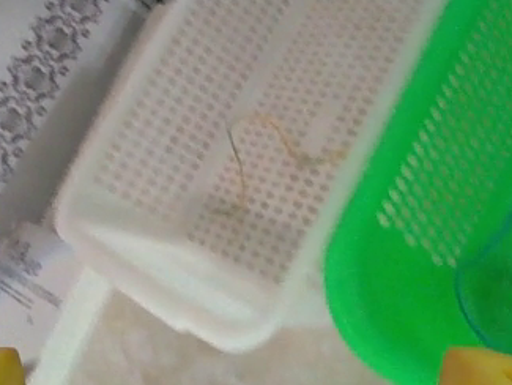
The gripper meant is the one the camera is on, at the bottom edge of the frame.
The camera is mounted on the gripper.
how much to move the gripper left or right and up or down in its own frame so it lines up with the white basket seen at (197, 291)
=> 0.8 inches to the left; 7.2 inches down
